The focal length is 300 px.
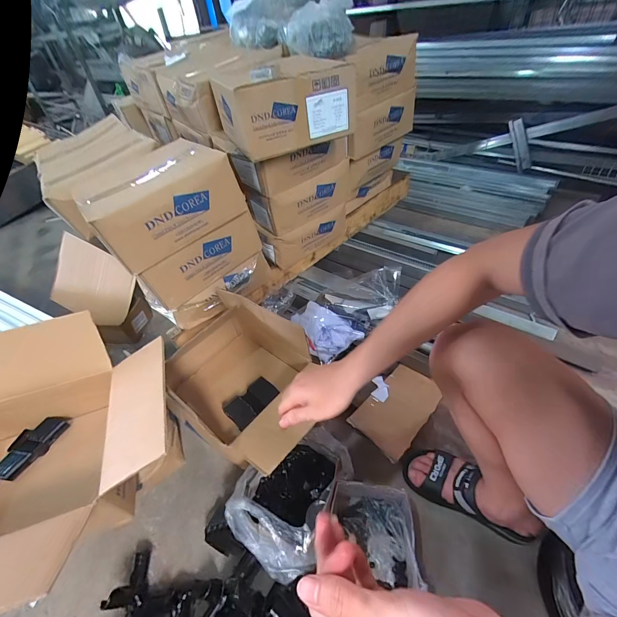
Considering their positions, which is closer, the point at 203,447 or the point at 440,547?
the point at 440,547

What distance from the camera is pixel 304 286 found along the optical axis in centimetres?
106.5

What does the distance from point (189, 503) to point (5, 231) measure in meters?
2.014

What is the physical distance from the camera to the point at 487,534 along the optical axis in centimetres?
60.6

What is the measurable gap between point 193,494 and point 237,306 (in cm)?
45.9

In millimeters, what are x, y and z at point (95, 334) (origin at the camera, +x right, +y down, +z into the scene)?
(-460, 57, 655)

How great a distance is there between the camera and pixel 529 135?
1.636 meters

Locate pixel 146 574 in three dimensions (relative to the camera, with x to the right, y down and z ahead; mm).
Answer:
(-321, 527, 600)

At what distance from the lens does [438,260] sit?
1.109 meters

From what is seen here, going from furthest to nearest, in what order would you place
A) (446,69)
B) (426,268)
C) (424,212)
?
(446,69), (424,212), (426,268)

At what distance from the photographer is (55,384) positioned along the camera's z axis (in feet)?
2.166

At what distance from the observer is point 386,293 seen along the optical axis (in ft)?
2.944

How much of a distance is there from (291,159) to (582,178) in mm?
1623

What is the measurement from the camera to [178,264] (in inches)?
28.05

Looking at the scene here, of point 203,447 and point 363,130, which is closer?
point 203,447

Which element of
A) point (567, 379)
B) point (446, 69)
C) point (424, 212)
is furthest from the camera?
point (446, 69)

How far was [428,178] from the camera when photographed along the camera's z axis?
1.712m

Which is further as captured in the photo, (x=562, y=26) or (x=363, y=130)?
(x=562, y=26)

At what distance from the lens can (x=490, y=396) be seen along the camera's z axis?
0.398m

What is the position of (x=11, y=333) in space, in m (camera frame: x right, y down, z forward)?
(-0.587, 0.050, 0.599)

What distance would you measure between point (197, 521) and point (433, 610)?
2.127 feet

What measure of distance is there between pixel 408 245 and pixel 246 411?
2.806 ft

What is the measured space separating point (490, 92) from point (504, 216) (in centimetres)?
79.2
